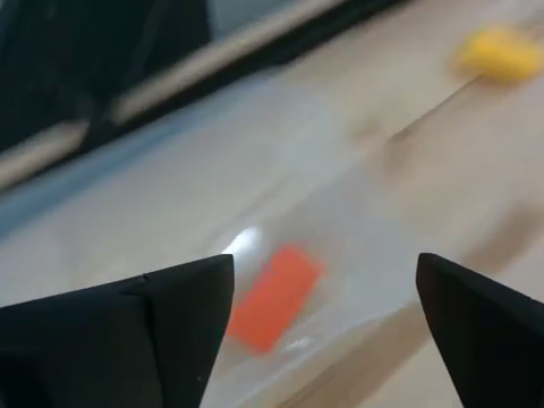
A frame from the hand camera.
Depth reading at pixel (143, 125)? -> 27.8 cm.
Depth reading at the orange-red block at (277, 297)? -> 22.1 cm.
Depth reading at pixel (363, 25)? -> 31.8 cm.
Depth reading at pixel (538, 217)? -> 28.3 cm.
